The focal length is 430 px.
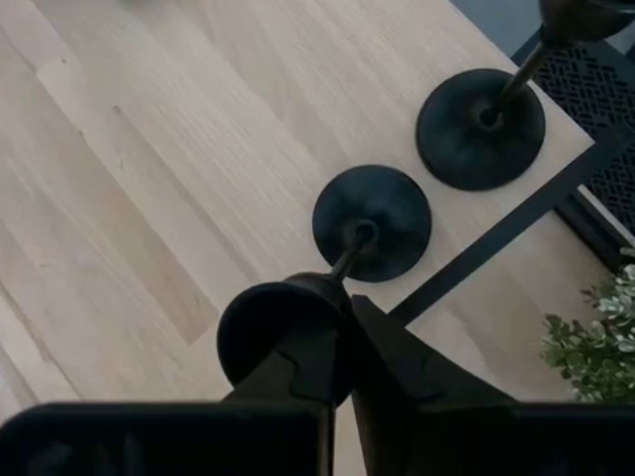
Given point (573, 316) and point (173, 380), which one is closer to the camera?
point (573, 316)

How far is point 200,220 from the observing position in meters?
0.43

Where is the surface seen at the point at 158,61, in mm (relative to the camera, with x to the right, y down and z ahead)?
(-108, -119, 282)

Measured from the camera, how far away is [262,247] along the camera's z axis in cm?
27.0

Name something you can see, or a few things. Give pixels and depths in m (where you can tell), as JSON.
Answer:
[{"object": "thin stem", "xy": [349, 251]}, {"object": "small cup", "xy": [266, 324], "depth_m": 0.100}]

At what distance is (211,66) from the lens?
10.86 inches

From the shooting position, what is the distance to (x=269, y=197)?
269mm

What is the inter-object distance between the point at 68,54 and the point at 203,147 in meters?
0.31

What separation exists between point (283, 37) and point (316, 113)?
2.10 inches

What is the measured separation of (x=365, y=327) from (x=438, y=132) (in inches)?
7.29

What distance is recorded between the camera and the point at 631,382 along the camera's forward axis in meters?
0.23

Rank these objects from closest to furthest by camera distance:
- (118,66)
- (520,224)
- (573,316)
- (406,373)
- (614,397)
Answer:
(406,373), (520,224), (614,397), (118,66), (573,316)

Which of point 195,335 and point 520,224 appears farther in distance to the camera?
point 195,335

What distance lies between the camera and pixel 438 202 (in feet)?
0.83

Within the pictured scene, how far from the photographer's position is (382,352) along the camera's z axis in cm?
7.4

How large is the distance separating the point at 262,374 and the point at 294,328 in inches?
0.80

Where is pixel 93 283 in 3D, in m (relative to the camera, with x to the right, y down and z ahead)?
(-0.246, 0.050, 0.453)

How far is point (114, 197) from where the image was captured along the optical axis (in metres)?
0.45
